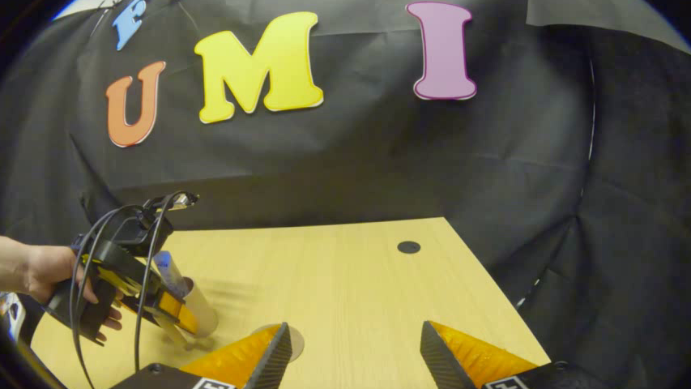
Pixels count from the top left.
Q1. Camera-to-point at (318, 370) range?
A: 0.175 metres B: 0.291 metres
A1. B: 0.291 metres

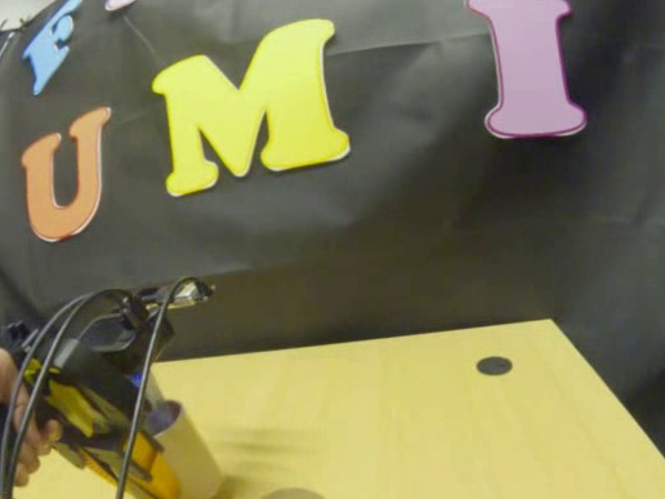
Q2. Camera-to-point at (642, 495) range?
A: 0.120 metres B: 0.170 metres C: 0.241 metres
A2. C: 0.241 metres

